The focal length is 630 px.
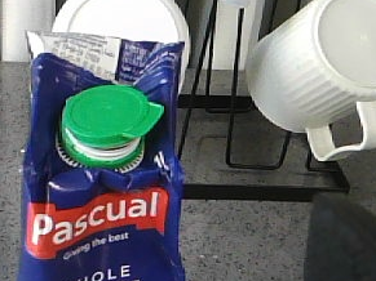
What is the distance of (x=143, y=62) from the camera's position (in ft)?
0.817

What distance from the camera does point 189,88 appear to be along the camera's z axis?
23.88 inches

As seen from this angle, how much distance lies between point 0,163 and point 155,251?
0.947 ft

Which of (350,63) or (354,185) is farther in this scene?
(354,185)

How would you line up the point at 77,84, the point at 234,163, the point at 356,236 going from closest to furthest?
the point at 356,236 < the point at 77,84 < the point at 234,163

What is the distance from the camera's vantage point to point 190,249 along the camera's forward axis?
0.441m

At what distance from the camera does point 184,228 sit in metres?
0.456

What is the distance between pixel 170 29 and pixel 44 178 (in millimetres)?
188

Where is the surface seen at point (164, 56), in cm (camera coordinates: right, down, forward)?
(-0.9, -3.3, 24.3)

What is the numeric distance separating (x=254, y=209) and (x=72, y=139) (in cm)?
28.9

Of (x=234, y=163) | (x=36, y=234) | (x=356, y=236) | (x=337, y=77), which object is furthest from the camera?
(x=234, y=163)

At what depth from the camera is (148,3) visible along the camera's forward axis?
37.7 centimetres

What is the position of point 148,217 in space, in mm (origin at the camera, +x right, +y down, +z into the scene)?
(-14, 27, 227)

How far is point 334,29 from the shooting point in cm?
39.5

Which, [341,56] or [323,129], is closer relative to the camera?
[341,56]

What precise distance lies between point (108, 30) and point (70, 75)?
152mm

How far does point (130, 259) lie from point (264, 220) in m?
0.254

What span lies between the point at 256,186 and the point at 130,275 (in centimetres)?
25.9

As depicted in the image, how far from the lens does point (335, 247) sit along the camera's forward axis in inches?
3.98

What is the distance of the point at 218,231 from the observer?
458 mm

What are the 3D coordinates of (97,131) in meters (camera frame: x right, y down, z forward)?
(-0.030, -0.003, 0.208)

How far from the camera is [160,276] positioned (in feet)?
0.781
